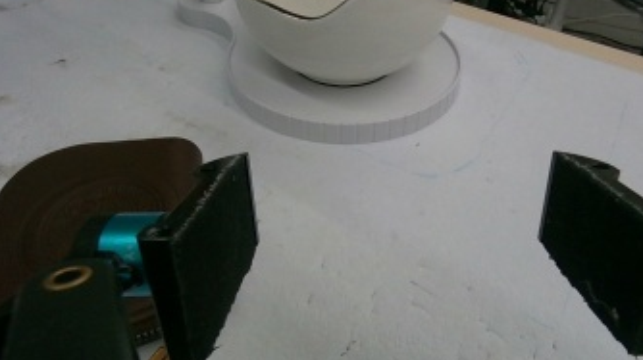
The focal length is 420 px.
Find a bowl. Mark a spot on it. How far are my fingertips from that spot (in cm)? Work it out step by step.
Where the fingertips would meet: at (398, 226), depth ~ 11.2 cm
Bowl: at (343, 24), depth ~ 21.3 cm
Forward = object depth - fingertip depth = 21.3 - 11.2 = 10.1 cm
Right of the fingertips ~ -2.0 cm
Down from the fingertips ~ -9.7 cm
Total distance = sqrt(forward**2 + right**2 + down**2) = sqrt(10.1**2 + (-2.0)**2 + (-9.7)**2) = 14.1 cm
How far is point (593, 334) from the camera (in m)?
0.178
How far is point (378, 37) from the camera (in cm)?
22.2
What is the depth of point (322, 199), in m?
0.224
